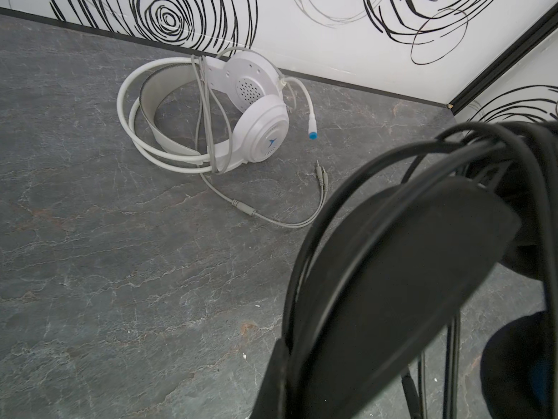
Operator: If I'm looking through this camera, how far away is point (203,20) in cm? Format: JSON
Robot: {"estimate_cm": 44.4}
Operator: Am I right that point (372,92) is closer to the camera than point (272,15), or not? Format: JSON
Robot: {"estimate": false}
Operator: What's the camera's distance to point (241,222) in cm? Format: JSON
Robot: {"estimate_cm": 34.3}
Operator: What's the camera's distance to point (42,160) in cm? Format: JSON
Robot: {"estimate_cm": 30.5}
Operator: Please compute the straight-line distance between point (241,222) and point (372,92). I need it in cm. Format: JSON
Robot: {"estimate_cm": 45.8}
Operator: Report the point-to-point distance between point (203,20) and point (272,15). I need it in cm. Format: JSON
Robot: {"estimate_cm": 12.5}
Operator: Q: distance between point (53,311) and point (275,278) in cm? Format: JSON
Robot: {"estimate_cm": 22.9}
